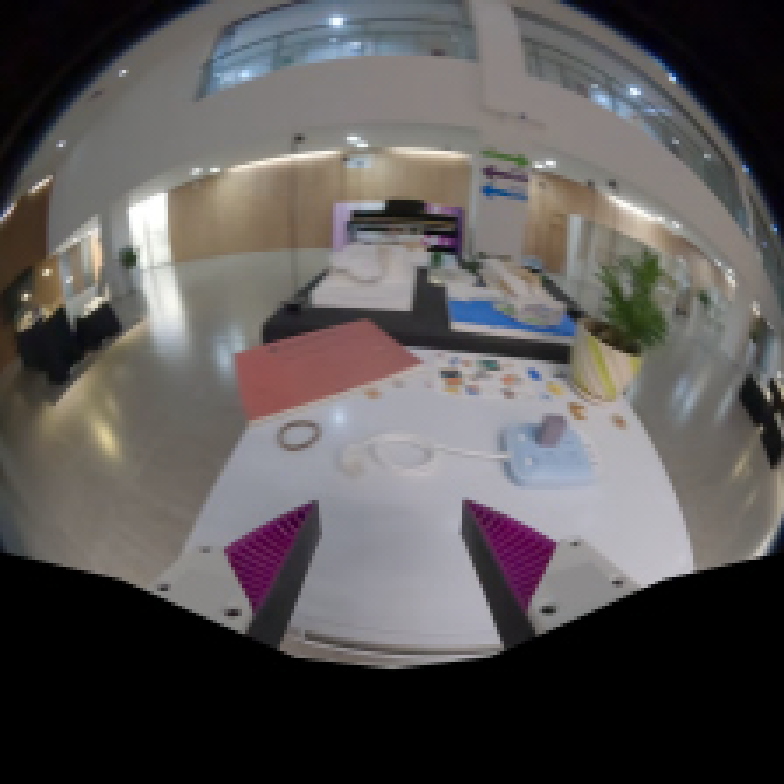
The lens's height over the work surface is 35.5 cm.
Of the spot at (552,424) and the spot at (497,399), the spot at (552,424) is higher.
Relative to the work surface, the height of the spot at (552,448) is 3.3 cm.
